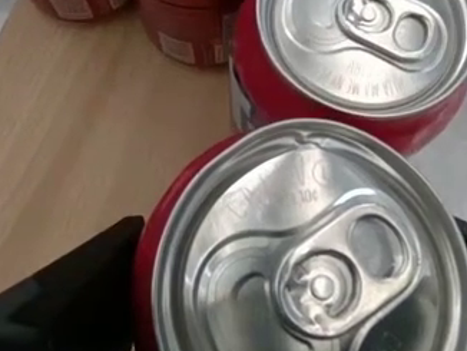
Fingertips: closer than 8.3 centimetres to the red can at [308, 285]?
Yes
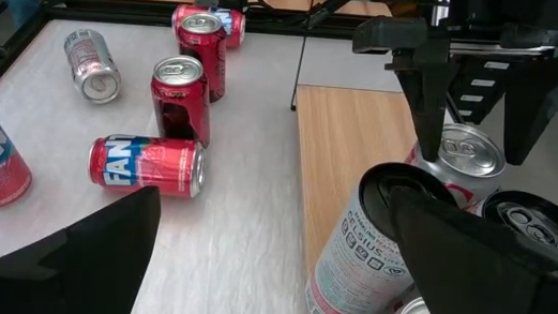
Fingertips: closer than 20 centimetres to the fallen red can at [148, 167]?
No
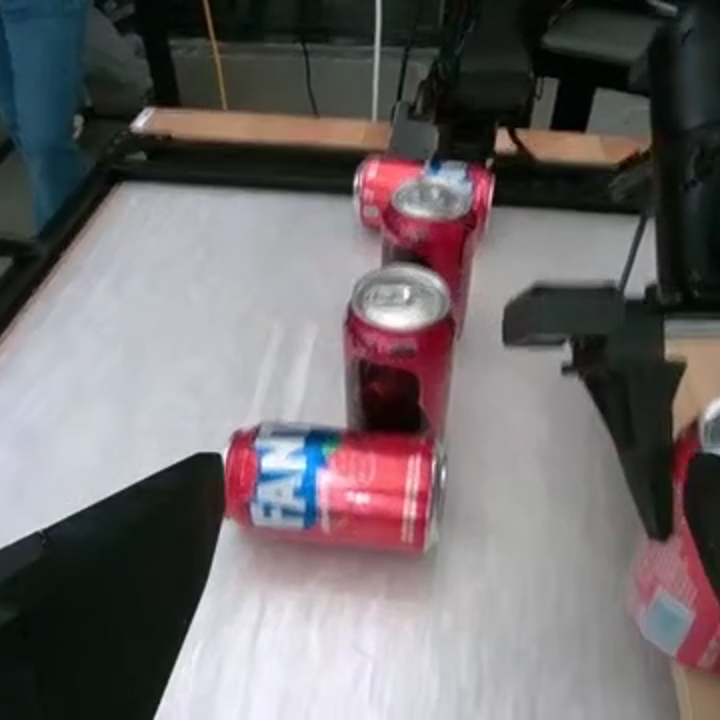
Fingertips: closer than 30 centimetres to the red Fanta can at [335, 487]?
Yes
